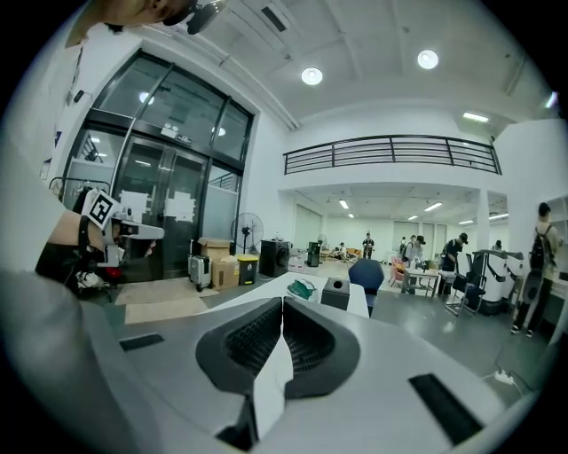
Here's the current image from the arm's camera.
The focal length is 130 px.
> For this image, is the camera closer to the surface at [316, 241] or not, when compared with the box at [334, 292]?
no
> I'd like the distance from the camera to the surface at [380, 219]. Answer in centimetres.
534.5 centimetres
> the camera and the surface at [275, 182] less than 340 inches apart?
yes
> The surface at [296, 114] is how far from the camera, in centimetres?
351.0 centimetres
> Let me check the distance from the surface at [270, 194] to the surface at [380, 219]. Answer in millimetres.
5121 millimetres
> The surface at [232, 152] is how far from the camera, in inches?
115.4 inches
